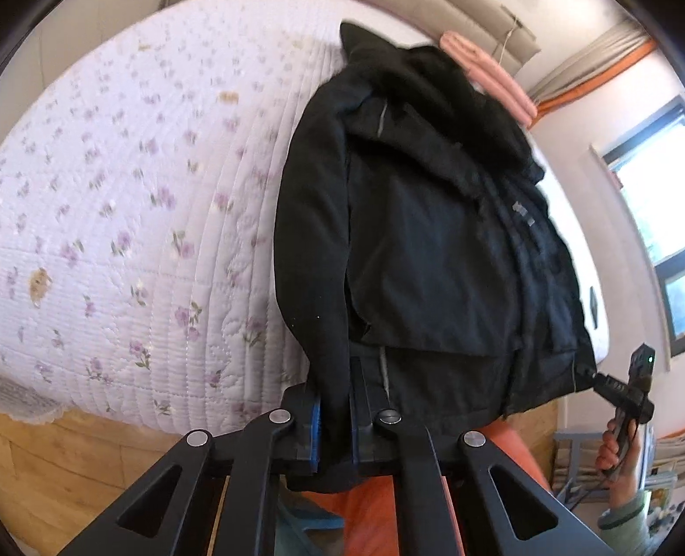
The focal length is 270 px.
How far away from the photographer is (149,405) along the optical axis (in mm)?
101

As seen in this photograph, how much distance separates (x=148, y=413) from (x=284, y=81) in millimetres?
319

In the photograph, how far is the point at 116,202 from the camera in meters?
0.121

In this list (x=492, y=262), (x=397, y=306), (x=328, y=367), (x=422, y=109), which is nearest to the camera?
(x=328, y=367)

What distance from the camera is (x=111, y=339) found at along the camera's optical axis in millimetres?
101

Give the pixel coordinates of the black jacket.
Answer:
[431,240]

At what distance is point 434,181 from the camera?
0.231 metres

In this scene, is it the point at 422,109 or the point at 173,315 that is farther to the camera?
the point at 422,109

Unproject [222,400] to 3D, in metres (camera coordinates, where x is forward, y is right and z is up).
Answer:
(0.120, -0.062, -0.063)

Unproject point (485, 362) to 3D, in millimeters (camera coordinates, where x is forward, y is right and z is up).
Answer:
(188, 116, -67)

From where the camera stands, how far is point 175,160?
149mm

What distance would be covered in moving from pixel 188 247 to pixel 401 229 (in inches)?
5.38

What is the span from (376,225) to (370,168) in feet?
0.197

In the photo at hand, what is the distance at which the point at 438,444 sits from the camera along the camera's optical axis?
6.3 cm

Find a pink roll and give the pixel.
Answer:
(488, 78)

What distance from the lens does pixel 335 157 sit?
0.162 meters

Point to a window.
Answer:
[658,205]

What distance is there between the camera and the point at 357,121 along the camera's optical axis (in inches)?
8.45

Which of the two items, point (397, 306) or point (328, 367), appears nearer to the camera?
point (328, 367)

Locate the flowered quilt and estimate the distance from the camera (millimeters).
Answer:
(125, 213), 123 millimeters

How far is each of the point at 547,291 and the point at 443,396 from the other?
21.9 cm
